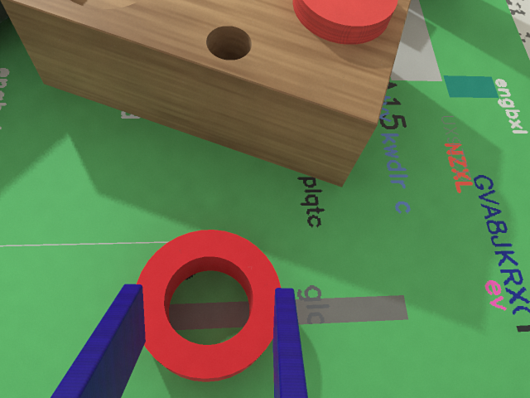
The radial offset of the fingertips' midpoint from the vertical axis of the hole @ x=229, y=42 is 0.11 metres.
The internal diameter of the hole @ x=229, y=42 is 0.02 metres.
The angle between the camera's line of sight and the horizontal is 64 deg.
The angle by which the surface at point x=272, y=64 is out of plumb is 90 deg.
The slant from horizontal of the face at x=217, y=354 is 0 deg.
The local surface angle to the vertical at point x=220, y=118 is 0 deg.
